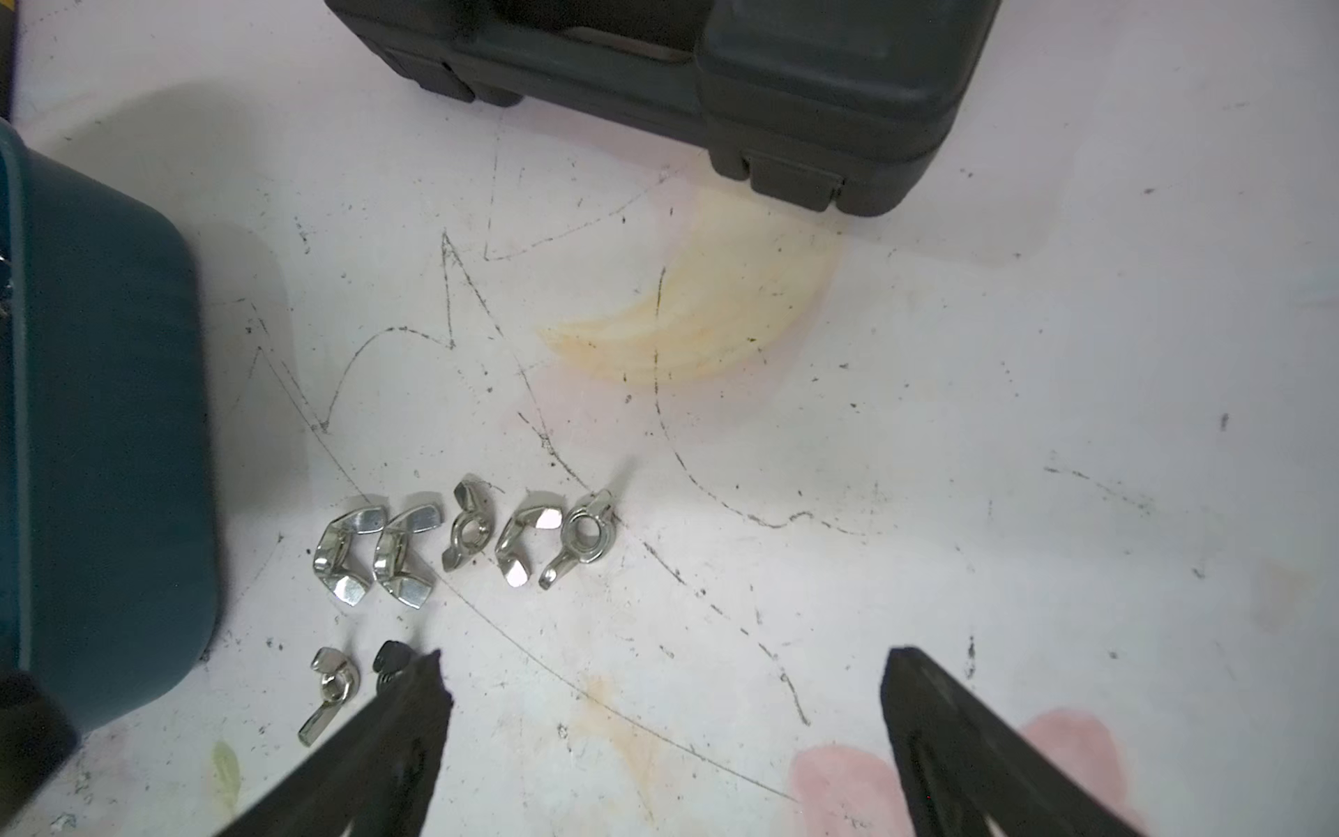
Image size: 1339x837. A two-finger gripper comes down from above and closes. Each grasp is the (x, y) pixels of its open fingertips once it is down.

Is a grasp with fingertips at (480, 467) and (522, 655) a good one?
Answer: No

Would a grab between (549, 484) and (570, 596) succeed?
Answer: Yes

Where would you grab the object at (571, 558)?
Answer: [[548, 472], [570, 610]]

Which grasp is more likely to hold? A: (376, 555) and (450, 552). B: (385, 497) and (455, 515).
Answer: A

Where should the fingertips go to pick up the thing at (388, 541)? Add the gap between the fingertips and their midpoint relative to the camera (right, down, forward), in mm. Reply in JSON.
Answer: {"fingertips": [[370, 550], [458, 558]], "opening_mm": 42, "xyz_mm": [-103, 56, 195]}

